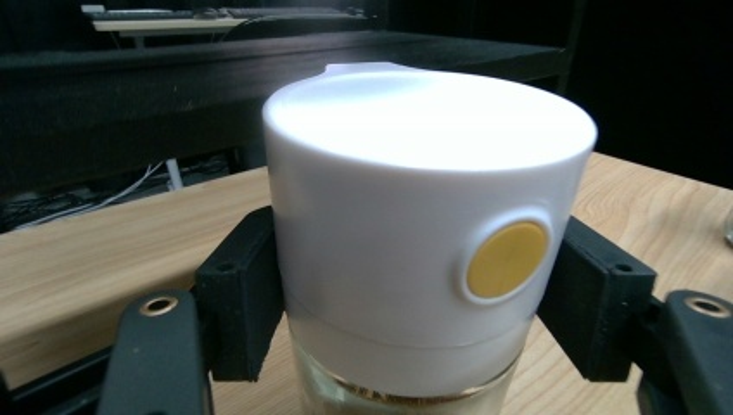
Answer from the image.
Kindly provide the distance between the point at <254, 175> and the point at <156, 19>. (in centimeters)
116.9
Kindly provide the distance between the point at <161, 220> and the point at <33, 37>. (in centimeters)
160.6
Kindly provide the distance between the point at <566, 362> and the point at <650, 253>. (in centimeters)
12.0
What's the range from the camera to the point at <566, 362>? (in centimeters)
15.6
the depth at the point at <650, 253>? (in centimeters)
22.7
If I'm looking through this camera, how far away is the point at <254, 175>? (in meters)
0.310
